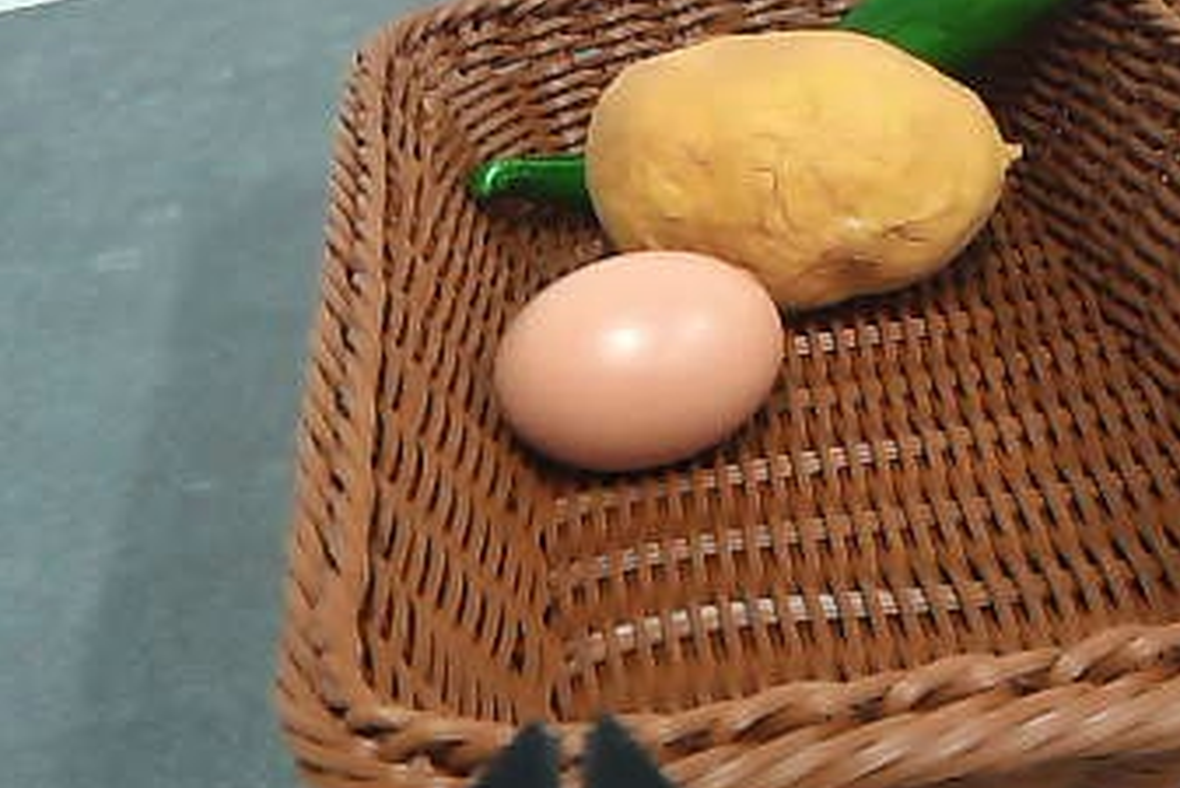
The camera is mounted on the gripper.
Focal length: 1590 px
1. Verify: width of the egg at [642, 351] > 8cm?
no
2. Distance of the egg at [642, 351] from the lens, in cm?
30.7cm
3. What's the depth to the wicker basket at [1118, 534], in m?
0.293m
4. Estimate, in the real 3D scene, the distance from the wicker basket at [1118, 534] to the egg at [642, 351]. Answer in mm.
94mm
